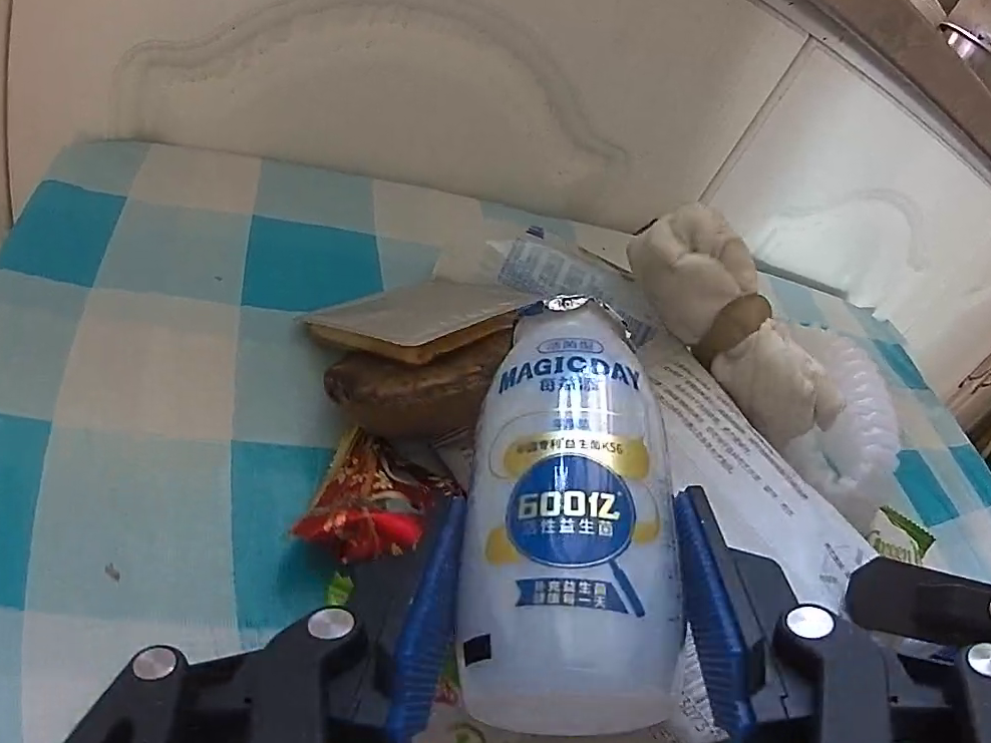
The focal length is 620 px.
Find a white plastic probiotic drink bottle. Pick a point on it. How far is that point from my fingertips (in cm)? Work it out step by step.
Where the fingertips would meet: pixel (570, 513), depth ≈ 13.1 cm
White plastic probiotic drink bottle: pixel (572, 631), depth ≈ 8.9 cm
Forward = object depth − fingertip depth = 8.9 − 13.1 = -4.2 cm
Right of the fingertips ≈ 0.0 cm
Down from the fingertips ≈ 0.9 cm
Total distance = √(forward² + right² + down²) = √((-4.2)² + 0.0² + 0.9²) = 4.3 cm
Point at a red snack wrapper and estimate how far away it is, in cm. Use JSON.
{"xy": [371, 503], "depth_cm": 14.6}
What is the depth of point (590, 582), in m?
0.094
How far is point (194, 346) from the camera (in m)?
0.169
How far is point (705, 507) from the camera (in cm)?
11.0
